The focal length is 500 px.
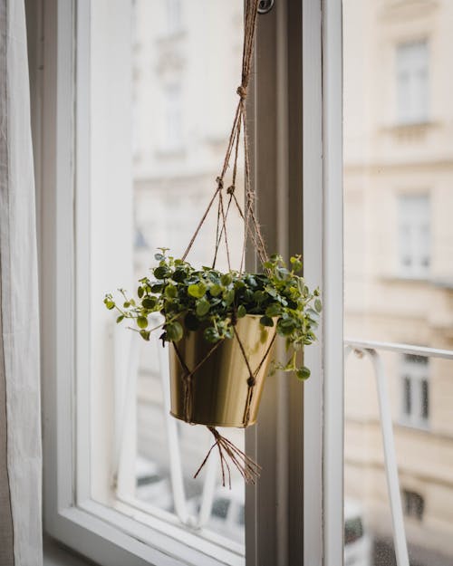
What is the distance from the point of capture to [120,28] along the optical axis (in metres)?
1.58

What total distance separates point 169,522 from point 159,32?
3.24 metres

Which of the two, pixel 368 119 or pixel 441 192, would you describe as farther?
pixel 441 192

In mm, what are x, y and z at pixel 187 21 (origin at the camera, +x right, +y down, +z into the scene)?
(-258, -1757, 3346)

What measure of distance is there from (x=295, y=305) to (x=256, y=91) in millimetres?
435

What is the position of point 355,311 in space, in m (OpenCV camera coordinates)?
(0.37, 0.08, 1.42)

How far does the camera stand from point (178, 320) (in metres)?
0.68

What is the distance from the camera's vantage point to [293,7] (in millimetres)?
863

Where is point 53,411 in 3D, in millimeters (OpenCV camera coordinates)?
(-443, 330, 1280)

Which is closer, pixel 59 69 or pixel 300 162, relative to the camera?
pixel 300 162

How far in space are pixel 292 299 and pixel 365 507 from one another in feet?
3.29

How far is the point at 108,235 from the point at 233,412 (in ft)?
3.25

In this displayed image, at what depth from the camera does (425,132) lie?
112 inches

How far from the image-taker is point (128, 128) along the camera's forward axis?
163 cm

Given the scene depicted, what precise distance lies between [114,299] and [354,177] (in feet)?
2.70

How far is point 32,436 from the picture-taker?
98 centimetres

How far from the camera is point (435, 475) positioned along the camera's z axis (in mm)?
1781

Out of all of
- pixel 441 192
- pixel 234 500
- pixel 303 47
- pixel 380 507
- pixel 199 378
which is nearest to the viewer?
pixel 199 378

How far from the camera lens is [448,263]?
2.26 metres

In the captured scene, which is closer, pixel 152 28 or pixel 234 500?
pixel 234 500

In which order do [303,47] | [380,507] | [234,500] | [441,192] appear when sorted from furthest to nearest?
[441,192] → [234,500] → [380,507] → [303,47]

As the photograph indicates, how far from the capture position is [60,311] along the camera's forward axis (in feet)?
4.20

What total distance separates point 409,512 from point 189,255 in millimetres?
1322
